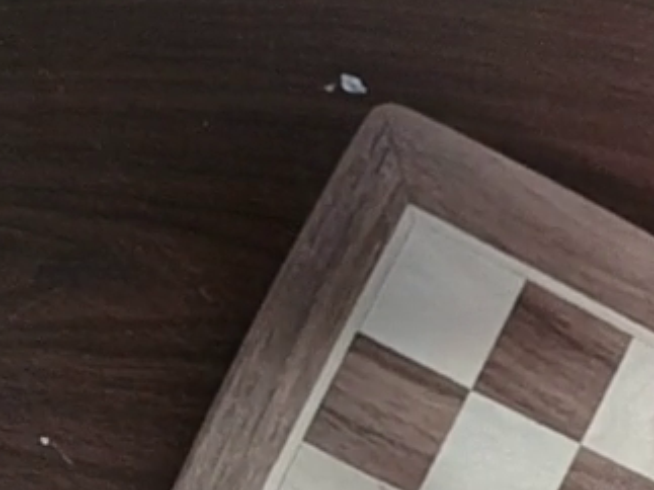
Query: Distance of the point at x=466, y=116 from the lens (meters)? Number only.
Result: 0.193
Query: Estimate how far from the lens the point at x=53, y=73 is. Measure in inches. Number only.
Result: 8.4
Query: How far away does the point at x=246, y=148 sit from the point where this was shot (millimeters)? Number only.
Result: 200
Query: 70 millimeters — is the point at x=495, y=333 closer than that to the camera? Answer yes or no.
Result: No
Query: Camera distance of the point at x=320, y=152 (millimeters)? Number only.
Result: 196
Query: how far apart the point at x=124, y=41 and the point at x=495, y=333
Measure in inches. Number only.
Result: 5.8
